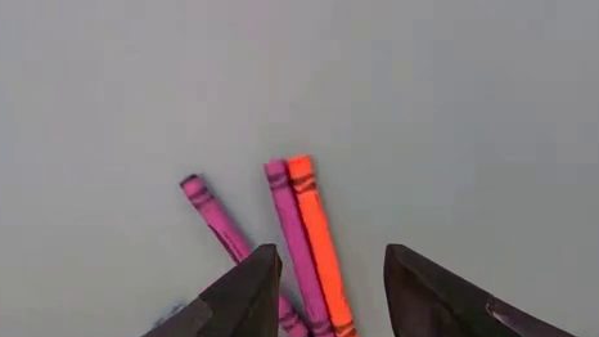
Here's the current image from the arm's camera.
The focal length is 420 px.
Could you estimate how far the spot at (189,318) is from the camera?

6.6 cm

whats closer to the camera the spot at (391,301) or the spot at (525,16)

the spot at (391,301)

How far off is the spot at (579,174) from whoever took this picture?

15.9 cm

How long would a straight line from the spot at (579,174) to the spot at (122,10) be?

19.1 cm

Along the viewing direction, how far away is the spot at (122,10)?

17.1 cm

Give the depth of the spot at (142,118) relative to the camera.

17.2 cm

